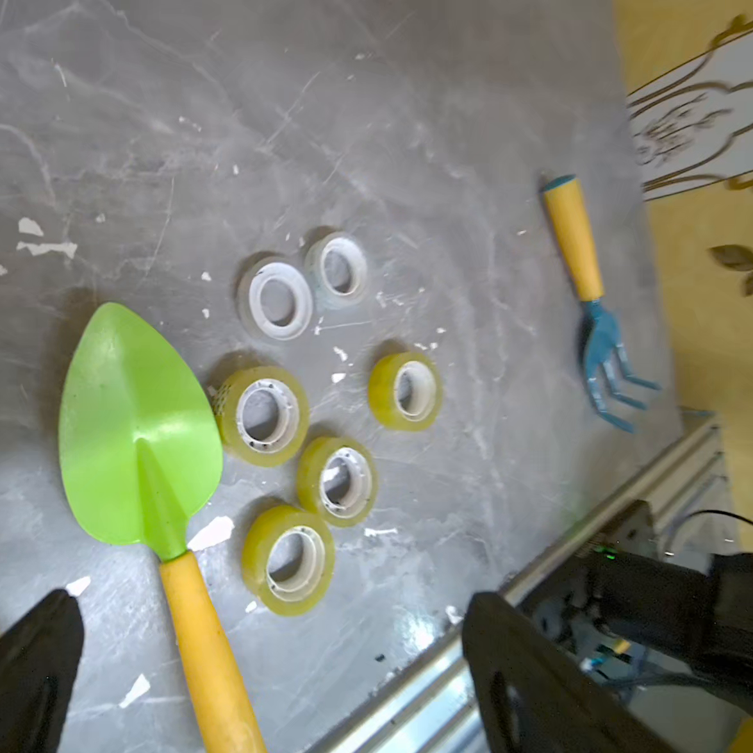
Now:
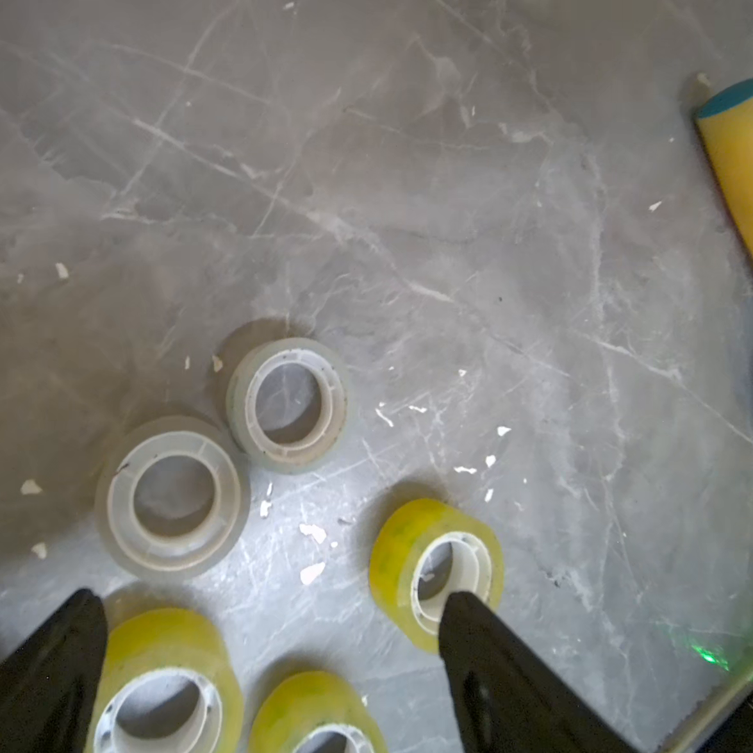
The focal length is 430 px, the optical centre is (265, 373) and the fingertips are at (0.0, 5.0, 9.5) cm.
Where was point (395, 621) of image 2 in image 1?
[380, 421]
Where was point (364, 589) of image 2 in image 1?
[364, 397]
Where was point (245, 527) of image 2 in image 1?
[308, 335]
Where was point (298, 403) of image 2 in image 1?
[339, 277]
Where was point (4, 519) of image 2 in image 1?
[191, 289]
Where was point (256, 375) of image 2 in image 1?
[324, 249]
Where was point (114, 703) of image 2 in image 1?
[242, 399]
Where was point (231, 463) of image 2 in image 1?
[309, 292]
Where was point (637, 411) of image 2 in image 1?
[512, 345]
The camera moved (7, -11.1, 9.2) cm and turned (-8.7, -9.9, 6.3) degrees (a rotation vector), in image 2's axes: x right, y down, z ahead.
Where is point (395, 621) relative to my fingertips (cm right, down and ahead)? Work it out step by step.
Match in image 1: (380, 421)
Lens distortion: small
With the camera's turn undone = (380, 421) rotated by (8.7, 9.9, -6.3) degrees = (465, 338)
Shift in y = 338 - 621 = -283 px
Pixels from centre = 338 - 373 = -35 px
Depth = (focal length * move down - pixels from centre * move ahead) / shift = (430 * (-11.1) - (-35) * 9.2) / (-283) = (-4773 - (-322)) / (-283) = -4451 / (-283) = 15.7 cm
Right of the camera ≈ 4.7 cm
Down from the camera ≈ 8.5 cm
From the fingertips = (right, down, depth) - fingertips = (4.7, 8.5, 15.7) - (0.0, 5.0, 9.5) = (4.7, 3.5, 6.2) cm
Would the fingertips close on that exact spot? no
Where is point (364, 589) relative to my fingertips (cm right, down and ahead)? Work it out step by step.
Match in image 1: (364, 397)
Lens distortion: small
With the camera's turn undone = (364, 397) rotated by (8.7, 9.9, -6.3) degrees = (446, 315)
Shift in y = 315 - 589 = -274 px
Pixels from centre = 315 - 373 = -58 px
Depth = (focal length * move down - pixels from centre * move ahead) / shift = (430 * (-11.1) - (-58) * 9.2) / (-274) = (-4773 - (-533.6)) / (-274) = -4239.4 / (-274) = 15.5 cm
Right of the camera ≈ 3.6 cm
Down from the camera ≈ 7.3 cm
From the fingertips = (right, down, depth) - fingertips = (3.6, 7.3, 15.5) - (0.0, 5.0, 9.5) = (3.6, 2.3, 6.0) cm
Would the fingertips close on that exact spot? no
